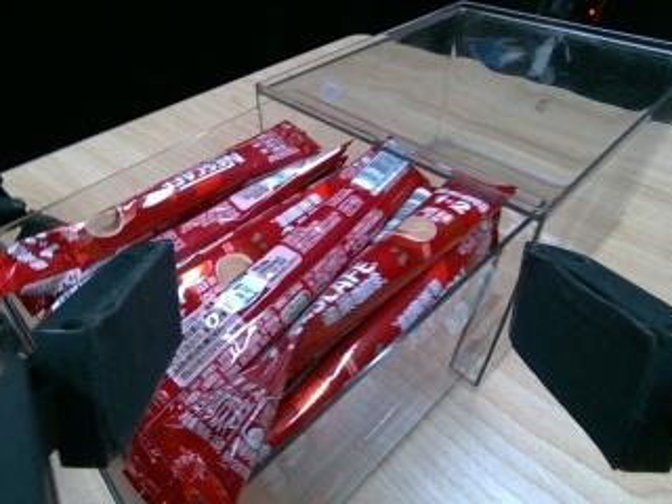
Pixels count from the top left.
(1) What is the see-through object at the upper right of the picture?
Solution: A clear plastic box
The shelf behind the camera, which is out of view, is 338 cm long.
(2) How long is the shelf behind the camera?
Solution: The shelf behind the camera is 338 cm long.
(3) Which has the lower depth value, the spot at pixel column 257, row 305 or the spot at pixel column 654, row 439?
Solution: the spot at pixel column 654, row 439
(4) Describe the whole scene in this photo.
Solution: Several red Nescafé stick packets are piled in a clear container on a light wood-grain table. Another clear box section stands behind them, and two black gripper fingers reach in from the left and right. The background beyond the table is dark.
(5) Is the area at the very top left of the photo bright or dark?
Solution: Very dark
(6) in the picture how much farther away the spot at pixel column 156, row 148 is than the spot at pixel column 187, row 454
(Unit: inches)
Solution: 12.1 inches
(7) How far is the spot at pixel column 538, row 72 from me, looking through this camera in inches?
Solution: 12.5 inches
(8) Quick one: depth of the box at column 586, row 116 in inches?
Solution: 12.2 inches
